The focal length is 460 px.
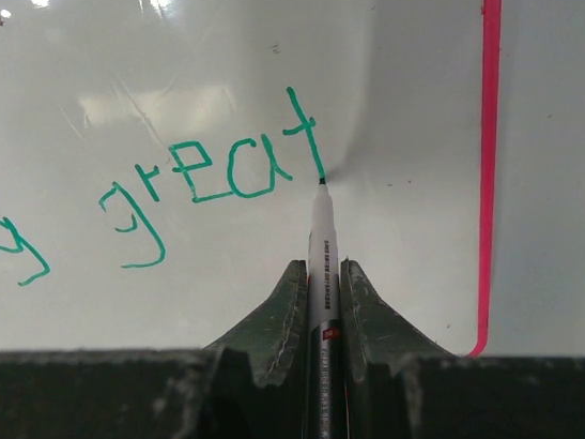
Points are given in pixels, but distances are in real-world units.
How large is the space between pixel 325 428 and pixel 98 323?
18.2cm

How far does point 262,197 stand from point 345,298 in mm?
89

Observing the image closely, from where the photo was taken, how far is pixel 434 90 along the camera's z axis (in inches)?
6.81

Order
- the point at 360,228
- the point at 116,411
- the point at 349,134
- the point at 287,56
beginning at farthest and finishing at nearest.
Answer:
the point at 360,228, the point at 349,134, the point at 287,56, the point at 116,411

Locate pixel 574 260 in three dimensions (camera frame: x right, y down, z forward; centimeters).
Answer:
(19.7, 2.9, 30.4)

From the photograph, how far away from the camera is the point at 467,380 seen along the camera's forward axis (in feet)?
0.106

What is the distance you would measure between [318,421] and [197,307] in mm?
155

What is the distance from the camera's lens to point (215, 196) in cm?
19.7

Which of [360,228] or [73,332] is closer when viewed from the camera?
[360,228]

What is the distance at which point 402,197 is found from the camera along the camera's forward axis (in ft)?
0.670

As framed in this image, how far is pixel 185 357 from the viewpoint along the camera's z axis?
0.116 feet

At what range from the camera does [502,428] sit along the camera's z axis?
0.030 metres

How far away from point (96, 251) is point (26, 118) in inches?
2.55

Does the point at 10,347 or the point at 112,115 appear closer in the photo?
the point at 112,115

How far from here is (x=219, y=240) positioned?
0.211m

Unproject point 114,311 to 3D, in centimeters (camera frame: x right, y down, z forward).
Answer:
(-8.8, 4.5, 23.5)

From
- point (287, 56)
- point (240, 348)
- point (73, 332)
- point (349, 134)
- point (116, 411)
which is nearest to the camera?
point (116, 411)

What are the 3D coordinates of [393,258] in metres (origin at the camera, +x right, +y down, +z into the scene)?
(0.051, 0.019, 0.228)

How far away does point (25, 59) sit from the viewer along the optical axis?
15.8cm

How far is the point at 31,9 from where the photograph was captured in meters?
0.148

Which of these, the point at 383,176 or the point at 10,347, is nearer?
the point at 383,176

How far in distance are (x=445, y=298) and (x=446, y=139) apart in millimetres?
103

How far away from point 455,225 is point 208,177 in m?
0.118
